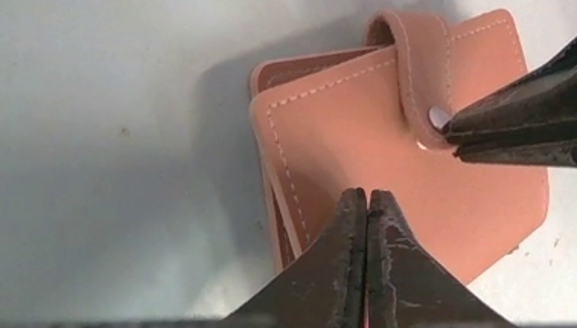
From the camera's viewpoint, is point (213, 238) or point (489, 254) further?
point (489, 254)

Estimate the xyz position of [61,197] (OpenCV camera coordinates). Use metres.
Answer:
(-0.041, 0.006, 0.127)

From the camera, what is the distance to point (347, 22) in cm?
17.5

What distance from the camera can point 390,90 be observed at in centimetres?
16.5

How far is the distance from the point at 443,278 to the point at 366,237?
2.3 centimetres

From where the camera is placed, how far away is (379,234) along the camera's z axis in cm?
11.1

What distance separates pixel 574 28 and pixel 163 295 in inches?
8.44

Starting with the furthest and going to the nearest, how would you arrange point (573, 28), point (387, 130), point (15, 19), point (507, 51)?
point (573, 28) → point (507, 51) → point (387, 130) → point (15, 19)

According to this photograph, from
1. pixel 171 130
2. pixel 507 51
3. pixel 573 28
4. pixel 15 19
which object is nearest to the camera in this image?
pixel 15 19

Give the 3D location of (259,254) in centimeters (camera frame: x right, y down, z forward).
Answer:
(-0.6, 2.1, 15.8)

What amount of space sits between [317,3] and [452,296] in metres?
0.103

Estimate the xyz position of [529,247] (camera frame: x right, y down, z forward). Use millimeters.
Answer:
(94, 33, 247)

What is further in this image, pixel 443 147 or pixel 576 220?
pixel 576 220

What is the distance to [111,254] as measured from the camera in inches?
5.28

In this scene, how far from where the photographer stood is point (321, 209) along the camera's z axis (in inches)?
5.98

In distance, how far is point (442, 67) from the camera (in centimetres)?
17.4

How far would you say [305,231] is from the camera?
0.149m

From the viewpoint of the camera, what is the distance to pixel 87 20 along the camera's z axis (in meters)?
0.129

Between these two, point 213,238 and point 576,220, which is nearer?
point 213,238

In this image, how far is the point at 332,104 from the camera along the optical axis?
0.153 metres

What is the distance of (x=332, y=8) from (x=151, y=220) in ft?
0.239

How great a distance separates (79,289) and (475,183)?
111mm

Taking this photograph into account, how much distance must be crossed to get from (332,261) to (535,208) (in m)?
0.130
